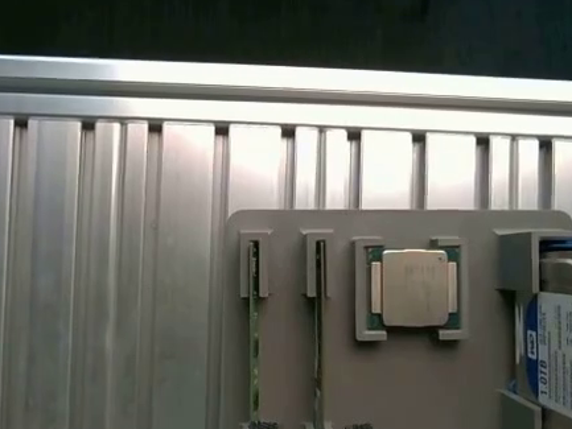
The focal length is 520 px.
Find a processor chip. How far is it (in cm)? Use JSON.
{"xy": [414, 276], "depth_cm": 29.2}
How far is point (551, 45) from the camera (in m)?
1.212
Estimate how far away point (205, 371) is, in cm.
30.6
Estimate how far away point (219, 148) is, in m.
0.315
